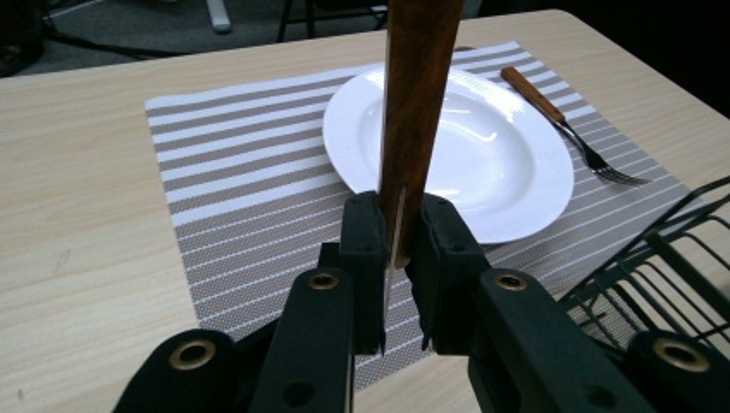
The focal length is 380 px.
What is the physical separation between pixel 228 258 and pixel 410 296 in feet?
0.422

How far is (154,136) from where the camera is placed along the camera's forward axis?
318mm

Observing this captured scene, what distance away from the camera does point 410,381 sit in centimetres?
22.5

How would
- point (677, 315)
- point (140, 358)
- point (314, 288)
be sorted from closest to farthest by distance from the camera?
point (314, 288) → point (140, 358) → point (677, 315)

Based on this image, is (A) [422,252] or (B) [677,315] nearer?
(A) [422,252]

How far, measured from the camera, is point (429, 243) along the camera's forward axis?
0.085 metres

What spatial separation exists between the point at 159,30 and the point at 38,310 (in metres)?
1.687

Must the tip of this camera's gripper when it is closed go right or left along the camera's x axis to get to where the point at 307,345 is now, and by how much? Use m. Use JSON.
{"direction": "left", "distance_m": 0.018}

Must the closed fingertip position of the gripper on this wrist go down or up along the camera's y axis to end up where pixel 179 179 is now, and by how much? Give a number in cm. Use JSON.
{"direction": "up", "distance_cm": 2.9}

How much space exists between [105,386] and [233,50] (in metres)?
0.342

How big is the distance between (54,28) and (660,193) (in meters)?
1.956

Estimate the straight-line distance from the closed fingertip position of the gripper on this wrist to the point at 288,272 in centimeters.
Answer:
16.1

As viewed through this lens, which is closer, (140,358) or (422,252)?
(422,252)

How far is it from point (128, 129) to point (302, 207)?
171 mm

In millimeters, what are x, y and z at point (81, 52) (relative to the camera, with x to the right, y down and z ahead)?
(-1073, -585, 1403)

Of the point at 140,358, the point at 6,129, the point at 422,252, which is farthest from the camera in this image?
the point at 6,129

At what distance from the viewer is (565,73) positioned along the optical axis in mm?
467

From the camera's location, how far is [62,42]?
1409 millimetres

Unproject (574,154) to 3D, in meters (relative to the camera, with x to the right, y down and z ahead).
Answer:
(0.209, -0.053, 0.371)

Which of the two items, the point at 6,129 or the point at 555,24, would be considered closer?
the point at 6,129

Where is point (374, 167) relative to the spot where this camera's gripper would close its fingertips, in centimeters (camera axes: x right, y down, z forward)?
(-0.2, -3.9, 19.0)

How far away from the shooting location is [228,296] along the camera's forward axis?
0.794 feet

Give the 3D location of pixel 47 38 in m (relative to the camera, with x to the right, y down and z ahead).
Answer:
(-1.200, -0.635, 1.402)

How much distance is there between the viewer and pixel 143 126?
1.063ft

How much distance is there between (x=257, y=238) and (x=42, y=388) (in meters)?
0.140

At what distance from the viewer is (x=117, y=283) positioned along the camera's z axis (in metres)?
0.238

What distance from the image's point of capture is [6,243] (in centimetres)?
24.5
